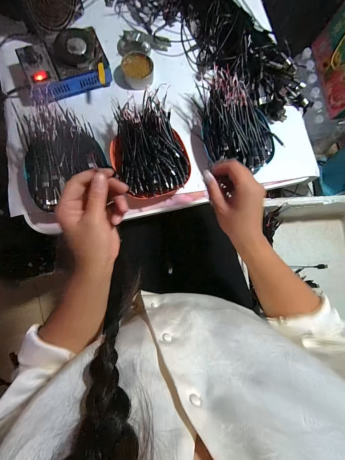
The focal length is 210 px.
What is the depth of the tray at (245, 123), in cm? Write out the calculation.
Endpoints: (213, 72), (271, 160)
Real size ≈ 20.9 cm
Apparent size = √((271 − 213)² + (160 − 72)²) = 105 px
Distance = focal length × real size ÷ apparent size = 210 × 20.9 ÷ 105 = 41.8 cm
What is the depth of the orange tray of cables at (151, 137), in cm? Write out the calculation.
Endpoints: (147, 90), (147, 198)
Real size ≈ 20.0 cm
Apparent size = 198 − 90 = 108 px
Distance = focal length × real size ÷ apparent size = 210 × 20.0 ÷ 108 = 38.9 cm
